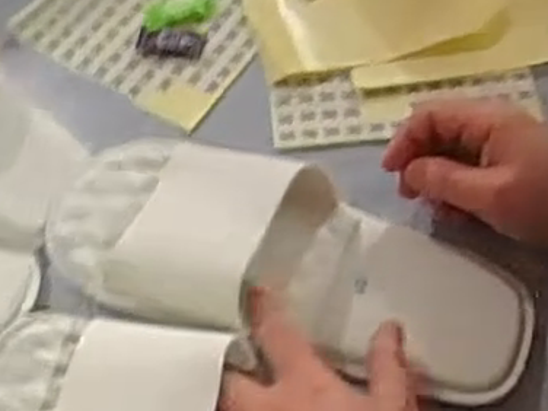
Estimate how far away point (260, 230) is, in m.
0.542
